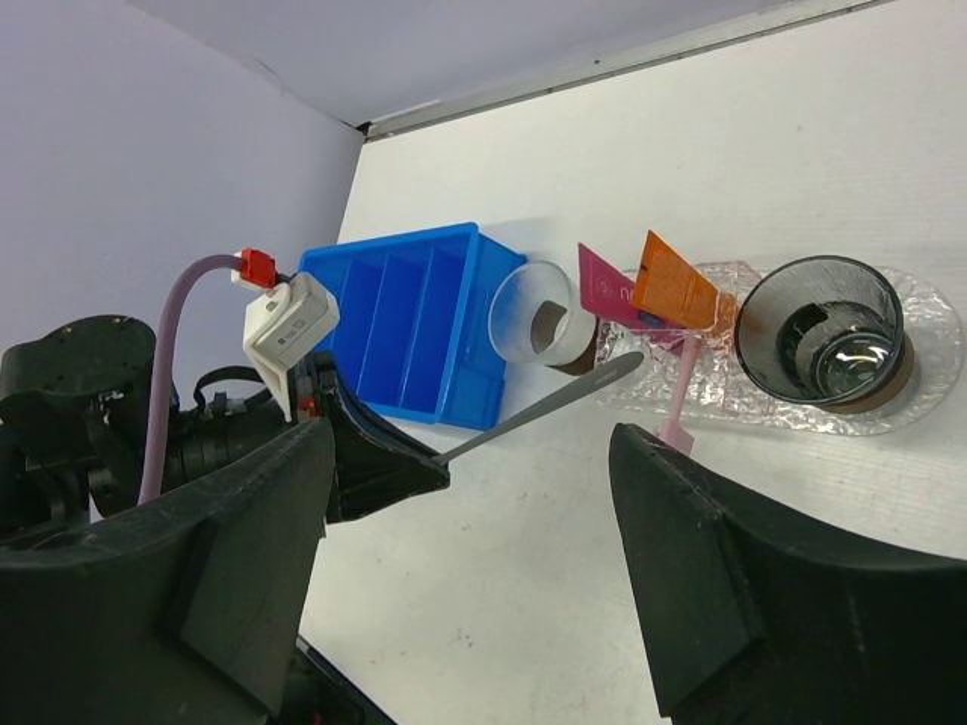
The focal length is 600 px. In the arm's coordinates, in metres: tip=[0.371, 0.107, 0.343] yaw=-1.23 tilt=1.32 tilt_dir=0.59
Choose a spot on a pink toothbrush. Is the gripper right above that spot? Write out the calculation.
Pink toothbrush: at (679, 396)
Where the gripper would land: (832, 522)
Offset right in the image: about -0.057 m
Offset up in the image: about 0.078 m
Image right, in the arm's axes = (cos(yaw), sin(yaw)) = (cos(-1.23), sin(-1.23)) = (0.334, -0.942)
Image up, in the arm's axes = (-sin(yaw), cos(yaw)) = (0.942, 0.334)
Move = offset right * image right + offset up * image up = -0.057 * (0.334, -0.942) + 0.078 * (0.942, 0.334) = (0.054, 0.080) m
New position = tip + move = (0.371, 0.107) + (0.054, 0.080) = (0.425, 0.187) m
Distance to move = sqrt(0.054^2 + 0.080^2) = 0.097 m
Lined up (within 0.02 m)? 0.097 >= 0.02, so no
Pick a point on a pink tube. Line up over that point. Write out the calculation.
Pink tube: at (608, 283)
Where the gripper would land: (832, 522)
Offset right in the image: about -0.076 m
Offset up in the image: about 0.149 m
Image right, in the arm's axes = (cos(yaw), sin(yaw)) = (cos(-1.23), sin(-1.23)) = (0.334, -0.942)
Image up, in the arm's axes = (-sin(yaw), cos(yaw)) = (0.942, 0.334)
Move = offset right * image right + offset up * image up = -0.076 * (0.334, -0.942) + 0.149 * (0.942, 0.334) = (0.115, 0.121) m
New position = tip + move = (0.371, 0.107) + (0.115, 0.121) = (0.486, 0.228) m
Distance to move = sqrt(0.115^2 + 0.121^2) = 0.167 m
Lined up already (within 0.02 m)? 0.167 >= 0.02, so no
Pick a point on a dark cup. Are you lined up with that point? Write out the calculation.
Dark cup: at (824, 340)
Where the gripper would land: (832, 522)
Offset right in the image: about 0.024 m
Offset up in the image: about 0.109 m
Image right, in the arm's axes = (cos(yaw), sin(yaw)) = (cos(-1.23), sin(-1.23)) = (0.334, -0.942)
Image up, in the arm's axes = (-sin(yaw), cos(yaw)) = (0.942, 0.334)
Move = offset right * image right + offset up * image up = 0.024 * (0.334, -0.942) + 0.109 * (0.942, 0.334) = (0.111, 0.014) m
New position = tip + move = (0.371, 0.107) + (0.111, 0.014) = (0.482, 0.121) m
Distance to move = sqrt(0.111^2 + 0.014^2) = 0.112 m
Lined up (within 0.02 m)? 0.112 >= 0.02, so no
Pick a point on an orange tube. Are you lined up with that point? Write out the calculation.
Orange tube: at (676, 284)
Where the gripper would land: (832, 522)
Offset right in the image: about -0.032 m
Offset up in the image: about 0.134 m
Image right, in the arm's axes = (cos(yaw), sin(yaw)) = (cos(-1.23), sin(-1.23)) = (0.334, -0.942)
Image up, in the arm's axes = (-sin(yaw), cos(yaw)) = (0.942, 0.334)
Move = offset right * image right + offset up * image up = -0.032 * (0.334, -0.942) + 0.134 * (0.942, 0.334) = (0.116, 0.075) m
New position = tip + move = (0.371, 0.107) + (0.116, 0.075) = (0.487, 0.182) m
Distance to move = sqrt(0.116^2 + 0.075^2) = 0.138 m
Lined up (within 0.02 m)? 0.138 >= 0.02, so no
